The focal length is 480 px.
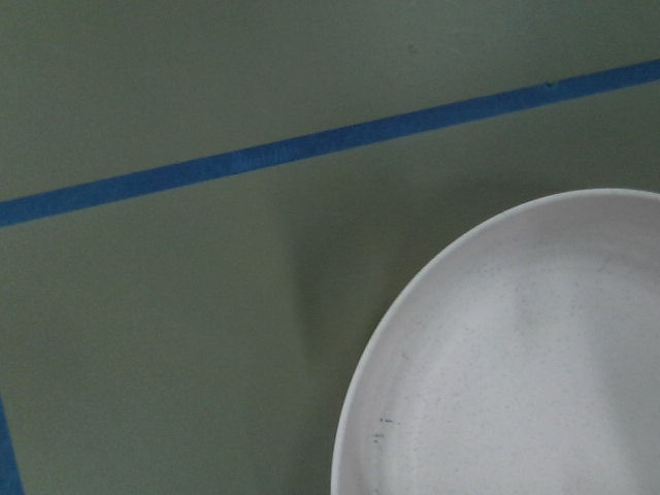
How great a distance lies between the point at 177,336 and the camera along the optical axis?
0.194m

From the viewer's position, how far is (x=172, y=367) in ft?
0.634

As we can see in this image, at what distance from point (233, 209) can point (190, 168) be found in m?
0.024

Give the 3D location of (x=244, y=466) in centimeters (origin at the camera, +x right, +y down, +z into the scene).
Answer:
(-3.5, 8.8, 19.5)

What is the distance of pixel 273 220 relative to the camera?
0.653 feet

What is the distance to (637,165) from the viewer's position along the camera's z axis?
0.215 metres

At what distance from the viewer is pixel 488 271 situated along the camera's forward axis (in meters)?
0.194

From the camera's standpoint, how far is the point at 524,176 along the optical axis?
8.28 inches

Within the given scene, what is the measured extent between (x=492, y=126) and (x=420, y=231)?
0.185 feet

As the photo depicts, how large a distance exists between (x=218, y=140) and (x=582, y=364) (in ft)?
0.593

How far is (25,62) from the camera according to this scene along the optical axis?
19.1 cm

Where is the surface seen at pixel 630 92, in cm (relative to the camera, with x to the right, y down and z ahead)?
(13.6, -7.2, 21.6)

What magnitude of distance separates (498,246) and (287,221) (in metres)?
0.086

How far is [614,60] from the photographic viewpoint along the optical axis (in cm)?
21.6

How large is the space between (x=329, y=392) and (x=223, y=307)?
0.056 meters

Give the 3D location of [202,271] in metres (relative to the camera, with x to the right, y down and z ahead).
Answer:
(-0.052, 0.009, 0.195)

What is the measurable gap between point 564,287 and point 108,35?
0.709 ft

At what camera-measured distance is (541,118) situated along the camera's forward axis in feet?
0.695
